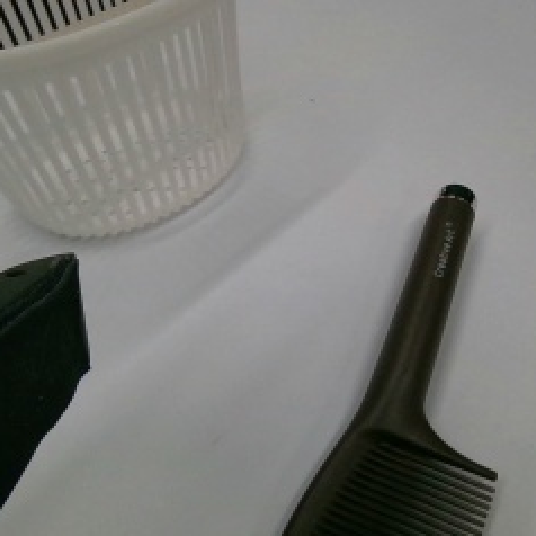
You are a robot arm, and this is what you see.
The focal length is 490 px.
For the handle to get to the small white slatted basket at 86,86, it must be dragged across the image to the left.
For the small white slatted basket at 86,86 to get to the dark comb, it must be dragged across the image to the right.
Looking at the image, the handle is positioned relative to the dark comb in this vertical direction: up.
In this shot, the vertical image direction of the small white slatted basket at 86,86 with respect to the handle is up.
